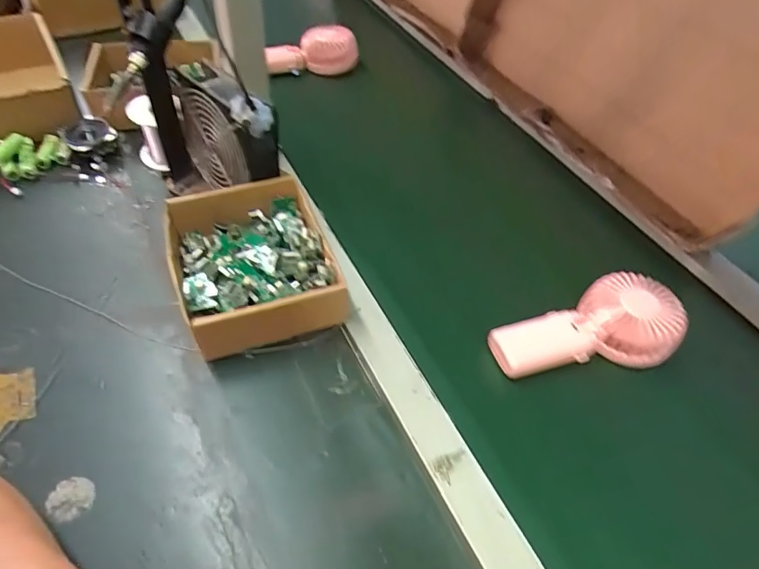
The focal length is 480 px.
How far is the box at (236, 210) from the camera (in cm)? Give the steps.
Endpoints: (233, 187), (276, 343)
Physical size ≈ 15.8 cm
Size in pixels = √((276 - 233)² + (343 - 187)²) = 162 px
Depth = focal length · physical size / size in pixels = 480 · 15.8 / 162 = 46.8 cm
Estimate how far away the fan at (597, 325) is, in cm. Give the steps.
Endpoints: (486, 338), (688, 321)
Physical size ≈ 19.1 cm
Size in pixels = √((688 - 486)² + (338 - 321)²) = 203 px
Depth = focal length · physical size / size in pixels = 480 · 19.1 / 203 = 45.2 cm
